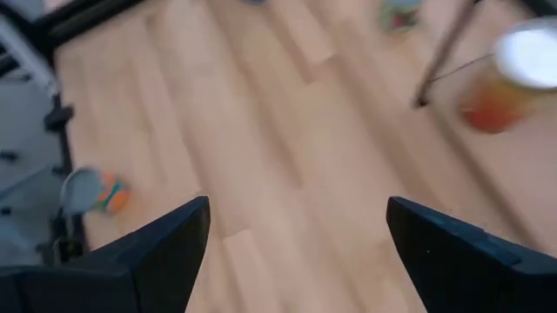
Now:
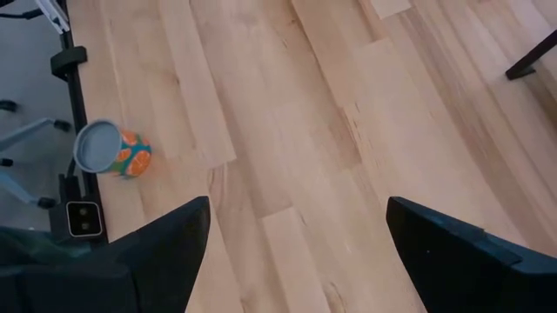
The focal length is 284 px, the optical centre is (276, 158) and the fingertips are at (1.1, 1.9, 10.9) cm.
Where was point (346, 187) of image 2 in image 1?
[293, 208]
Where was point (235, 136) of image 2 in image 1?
[199, 171]
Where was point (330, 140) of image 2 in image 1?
[278, 168]
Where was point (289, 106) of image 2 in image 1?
[244, 142]
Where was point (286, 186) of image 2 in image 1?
[243, 211]
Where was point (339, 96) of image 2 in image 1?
[283, 132]
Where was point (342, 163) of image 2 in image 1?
[289, 188]
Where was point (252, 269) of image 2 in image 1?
[217, 286]
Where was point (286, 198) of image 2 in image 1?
[244, 222]
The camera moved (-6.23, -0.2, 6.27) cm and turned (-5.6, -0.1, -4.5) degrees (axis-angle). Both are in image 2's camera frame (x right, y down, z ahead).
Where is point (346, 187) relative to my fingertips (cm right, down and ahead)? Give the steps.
Same point in image 1: (293, 208)
Lens distortion: small
Without the rotation = (293, 208) rotated by (5.6, 0.1, 4.5) degrees = (290, 181)
Parallax in x = 290 - 346 = -56 px
Pixels from centre = 290 - 276 = 14 px
Depth = (focal length * move right - pixels from centre * move ahead) / parallax = (284 * (-6.23) - 14 * 6.27) / (-56) = (-1769.32 - 87.78) / (-56) = -1857.1 / (-56) = 33.2 cm
Right of the camera = (x - centre x) * depth / focal length = (346 - 276) * 33.2 / 284 = 8.2 cm
Down from the camera = (y - centre y) * depth / focal length = (187 - 158) * 33.2 / 284 = 3.4 cm
From the fingertips = (right, down, depth) - fingertips = (8.2, 3.4, 33.2) - (1.1, 1.9, 10.9) = (7.1, 1.5, 22.3) cm
Between the fingers? no
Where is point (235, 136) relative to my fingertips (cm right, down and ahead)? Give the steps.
Same point in image 1: (199, 171)
Lens distortion: small
Without the rotation = (199, 171) rotated by (5.6, 0.1, 4.5) degrees = (200, 137)
Parallax in x = 200 - 235 = -35 px
Pixels from centre = 200 - 276 = -76 px
Depth = (focal length * move right - pixels from centre * move ahead) / parallax = (284 * (-6.23) - (-76) * 6.27) / (-35) = (-1769.32 - (-476.52)) / (-35) = -1292.8 / (-35) = 36.9 cm
Right of the camera = (x - centre x) * depth / focal length = (235 - 276) * 36.9 / 284 = -5.3 cm
Down from the camera = (y - centre y) * depth / focal length = (136 - 158) * 36.9 / 284 = -2.9 cm
From the fingertips = (right, down, depth) - fingertips = (-5.3, -2.9, 36.9) - (1.1, 1.9, 10.9) = (-6.4, -4.8, 26.0) cm
Between the fingers? no
